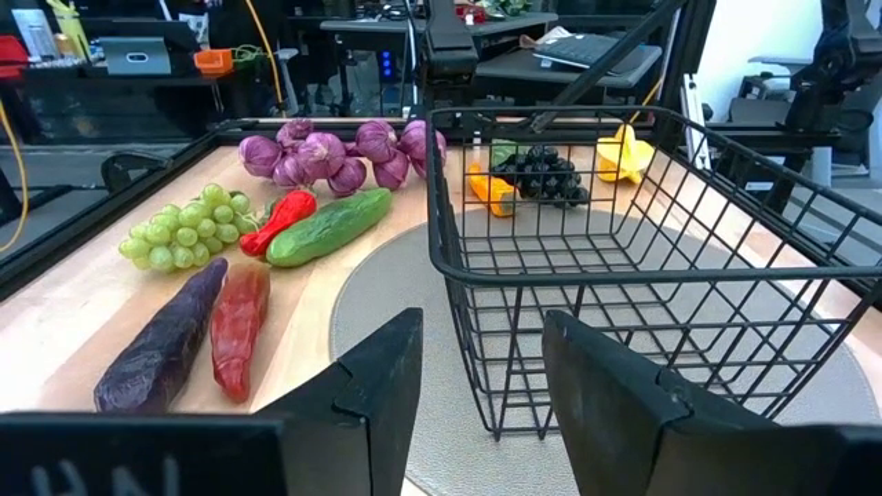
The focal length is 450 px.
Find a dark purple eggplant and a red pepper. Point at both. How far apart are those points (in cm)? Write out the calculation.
Dark purple eggplant: pixel (142, 380), depth: about 25.5 cm
Red pepper: pixel (295, 207), depth: about 47.4 cm
Gap across the image: about 12.2 cm
Depth gap = 47.4 - 25.5 = 21.9 cm
Straight-line distance = sqrt(gap across the image^2 + depth gap^2) = sqrt(12.2^2 + 21.9^2) = 25.1 cm
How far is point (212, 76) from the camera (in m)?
2.219
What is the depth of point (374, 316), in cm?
36.8
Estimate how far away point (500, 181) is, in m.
0.543
